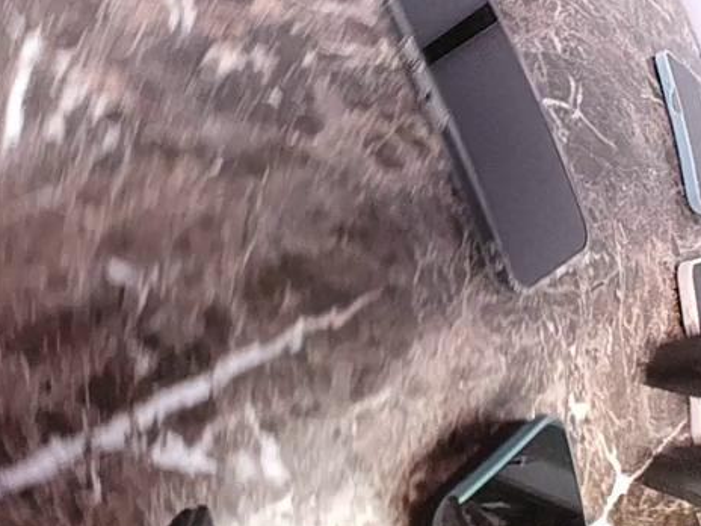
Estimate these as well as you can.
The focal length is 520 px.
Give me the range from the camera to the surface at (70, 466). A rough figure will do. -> Approximately 0.12 meters.
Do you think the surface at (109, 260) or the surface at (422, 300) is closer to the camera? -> The surface at (109, 260).
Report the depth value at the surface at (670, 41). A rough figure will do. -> Approximately 0.43 meters.
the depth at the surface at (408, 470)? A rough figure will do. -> Approximately 0.18 meters.
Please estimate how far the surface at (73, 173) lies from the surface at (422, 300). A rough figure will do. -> Approximately 0.13 meters.
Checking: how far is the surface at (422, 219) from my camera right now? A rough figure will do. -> Approximately 0.20 meters.
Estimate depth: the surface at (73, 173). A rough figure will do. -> Approximately 0.13 meters.
